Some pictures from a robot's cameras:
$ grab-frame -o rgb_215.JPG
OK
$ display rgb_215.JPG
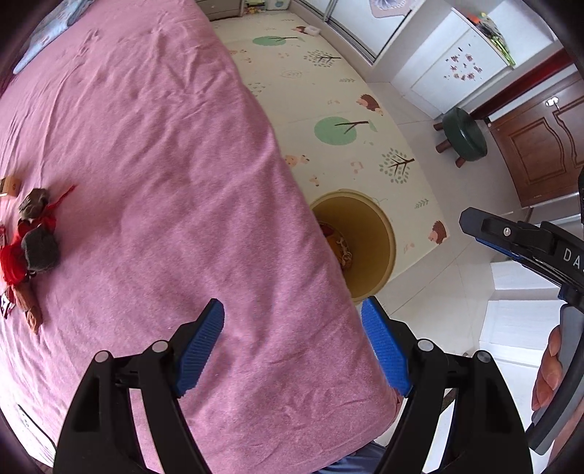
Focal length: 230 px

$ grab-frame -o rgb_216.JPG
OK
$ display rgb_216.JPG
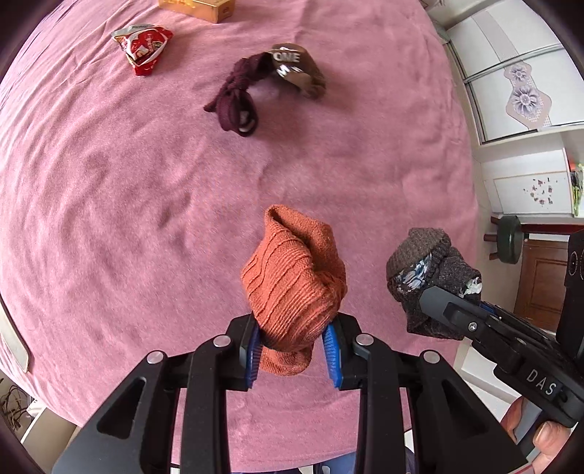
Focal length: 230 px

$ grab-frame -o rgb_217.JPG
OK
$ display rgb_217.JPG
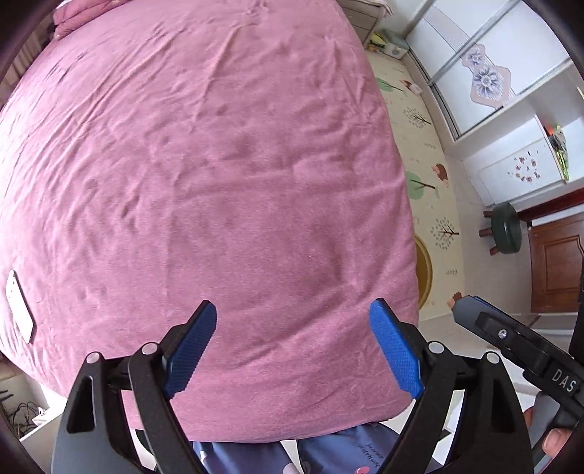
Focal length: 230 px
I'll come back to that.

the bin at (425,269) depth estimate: 658 mm
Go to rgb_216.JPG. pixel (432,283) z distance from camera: 112 mm
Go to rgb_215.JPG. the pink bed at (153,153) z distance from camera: 225 mm
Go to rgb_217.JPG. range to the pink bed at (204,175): 292 mm
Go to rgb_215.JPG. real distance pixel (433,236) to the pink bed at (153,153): 1115 mm
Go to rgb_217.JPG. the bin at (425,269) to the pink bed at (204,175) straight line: 703 mm
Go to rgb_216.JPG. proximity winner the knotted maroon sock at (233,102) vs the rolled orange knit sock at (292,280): the rolled orange knit sock
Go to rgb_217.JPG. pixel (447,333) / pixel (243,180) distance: 1270 mm
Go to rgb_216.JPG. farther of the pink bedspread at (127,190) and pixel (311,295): the pink bedspread at (127,190)
